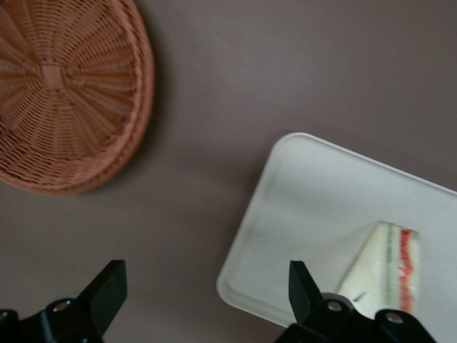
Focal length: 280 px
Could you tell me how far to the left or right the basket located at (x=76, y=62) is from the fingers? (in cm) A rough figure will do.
left by 18 cm

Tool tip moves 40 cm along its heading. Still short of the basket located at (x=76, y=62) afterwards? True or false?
false

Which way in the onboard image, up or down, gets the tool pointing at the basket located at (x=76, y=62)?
up

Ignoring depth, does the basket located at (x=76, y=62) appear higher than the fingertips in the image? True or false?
true

